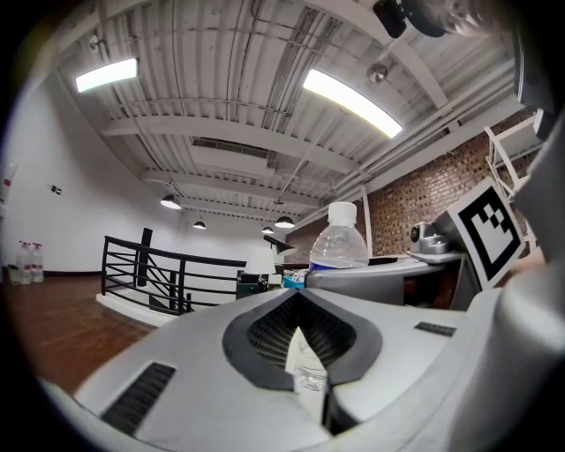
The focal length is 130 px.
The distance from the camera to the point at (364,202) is 2348 millimetres.
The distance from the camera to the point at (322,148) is 2048 millimetres.
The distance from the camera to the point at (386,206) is 2017 millimetres.
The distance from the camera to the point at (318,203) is 3911 millimetres.
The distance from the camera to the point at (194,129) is 1430 millimetres.
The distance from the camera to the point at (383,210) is 2067 millimetres.
